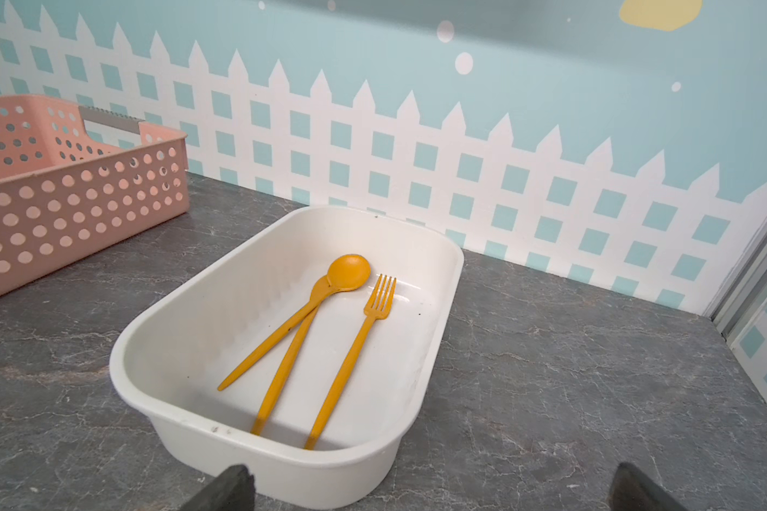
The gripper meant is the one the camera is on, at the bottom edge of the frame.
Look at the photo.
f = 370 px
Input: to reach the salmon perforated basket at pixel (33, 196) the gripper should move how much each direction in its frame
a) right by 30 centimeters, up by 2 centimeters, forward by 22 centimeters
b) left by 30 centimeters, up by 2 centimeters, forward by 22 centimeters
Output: b
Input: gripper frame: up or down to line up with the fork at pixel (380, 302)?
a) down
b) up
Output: a
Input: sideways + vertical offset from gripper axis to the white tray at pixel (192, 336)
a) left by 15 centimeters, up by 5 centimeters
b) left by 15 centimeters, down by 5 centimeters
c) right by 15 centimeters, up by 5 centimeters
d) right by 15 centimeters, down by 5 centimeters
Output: b
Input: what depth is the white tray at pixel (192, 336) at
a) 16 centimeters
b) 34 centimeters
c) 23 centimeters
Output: c
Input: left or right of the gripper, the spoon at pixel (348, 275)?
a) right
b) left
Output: b
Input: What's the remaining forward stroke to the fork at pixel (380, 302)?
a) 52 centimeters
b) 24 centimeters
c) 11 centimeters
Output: b
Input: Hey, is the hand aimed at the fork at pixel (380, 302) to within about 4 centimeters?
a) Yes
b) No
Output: b
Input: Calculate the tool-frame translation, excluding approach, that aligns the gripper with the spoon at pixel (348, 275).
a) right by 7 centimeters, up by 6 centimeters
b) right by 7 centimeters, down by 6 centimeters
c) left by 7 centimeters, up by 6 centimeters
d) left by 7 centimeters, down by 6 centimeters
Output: d
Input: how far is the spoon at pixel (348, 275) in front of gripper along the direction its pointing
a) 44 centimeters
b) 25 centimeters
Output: b
